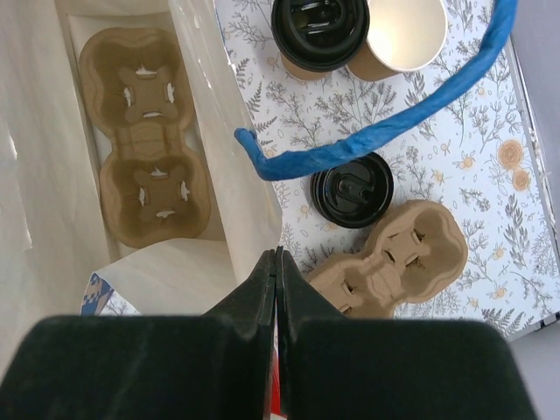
Looking at this photo, what's the depth of pixel (x=127, y=37)? Give it in cm. Answer in JSON. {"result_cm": 32.3}
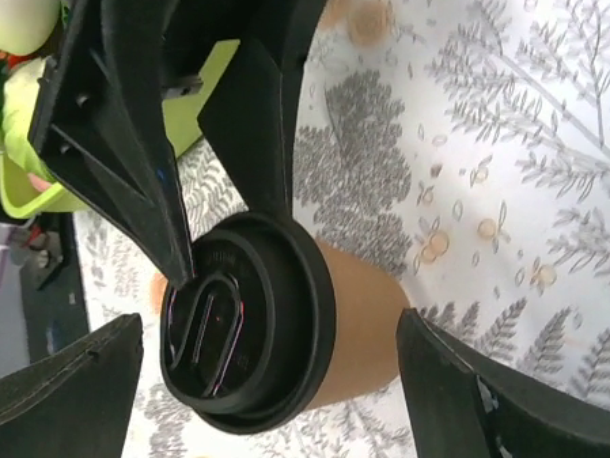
Looking at this photo, what's the depth of pixel (x=569, y=245)? Give it in cm. Answer in JSON. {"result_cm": 22.7}
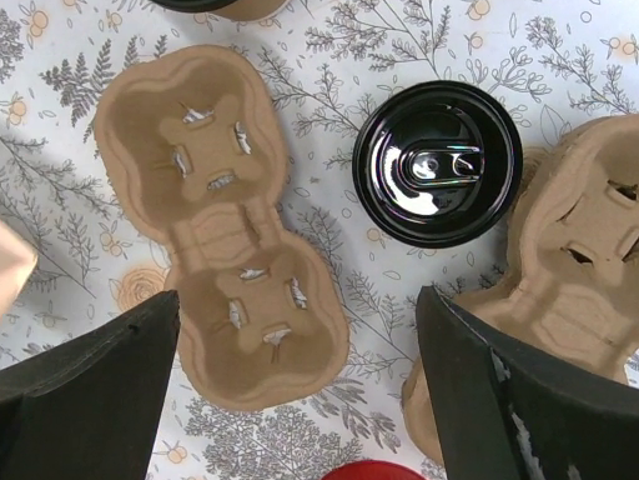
Looking at this photo, what's the depth of pixel (x=125, y=80)? Give it in cm. Answer in JSON. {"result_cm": 27.2}
